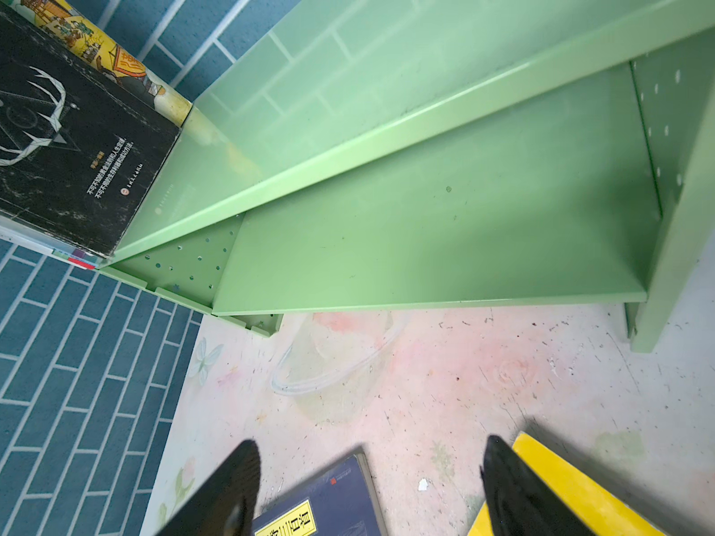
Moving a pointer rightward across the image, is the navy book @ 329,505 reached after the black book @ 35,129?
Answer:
yes
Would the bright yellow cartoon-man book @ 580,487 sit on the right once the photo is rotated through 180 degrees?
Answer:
no
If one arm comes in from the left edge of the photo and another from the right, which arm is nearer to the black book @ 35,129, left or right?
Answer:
left
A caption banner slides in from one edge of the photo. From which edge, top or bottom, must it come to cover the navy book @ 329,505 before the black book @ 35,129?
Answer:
bottom
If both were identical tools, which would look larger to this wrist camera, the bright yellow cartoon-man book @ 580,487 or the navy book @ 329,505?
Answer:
the bright yellow cartoon-man book
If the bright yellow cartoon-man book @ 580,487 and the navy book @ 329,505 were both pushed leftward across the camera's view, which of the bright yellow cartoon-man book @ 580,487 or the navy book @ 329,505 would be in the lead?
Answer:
the navy book
